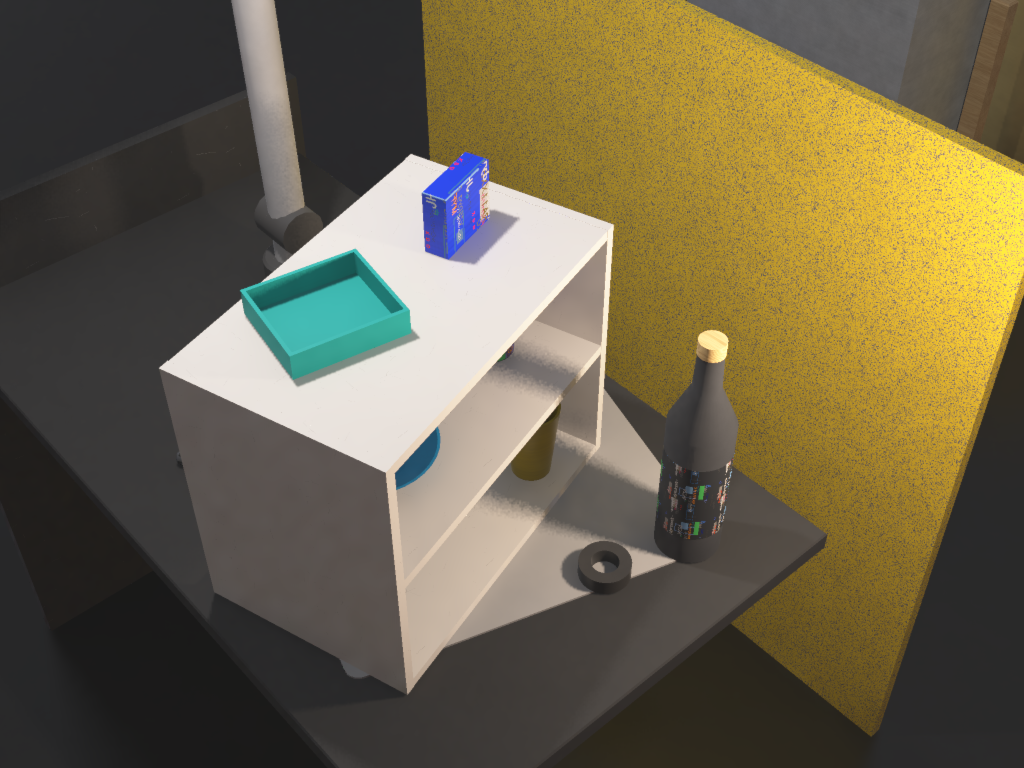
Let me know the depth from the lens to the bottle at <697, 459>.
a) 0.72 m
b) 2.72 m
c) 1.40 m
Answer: c
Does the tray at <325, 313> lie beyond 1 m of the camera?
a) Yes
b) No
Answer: a
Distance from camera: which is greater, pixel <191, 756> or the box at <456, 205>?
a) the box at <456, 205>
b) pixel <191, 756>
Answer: b
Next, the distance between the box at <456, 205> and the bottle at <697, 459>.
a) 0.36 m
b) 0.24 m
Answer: a
